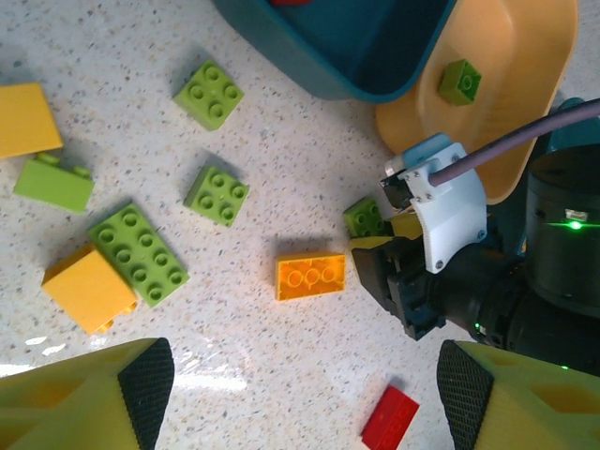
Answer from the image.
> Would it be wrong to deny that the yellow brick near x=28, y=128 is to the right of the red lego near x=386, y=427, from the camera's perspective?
no
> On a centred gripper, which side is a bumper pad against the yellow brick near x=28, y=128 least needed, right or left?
right
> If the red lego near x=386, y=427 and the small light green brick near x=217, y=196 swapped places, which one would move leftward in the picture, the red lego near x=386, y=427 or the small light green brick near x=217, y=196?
the red lego
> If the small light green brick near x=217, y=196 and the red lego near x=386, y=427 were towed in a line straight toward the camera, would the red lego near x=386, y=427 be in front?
no
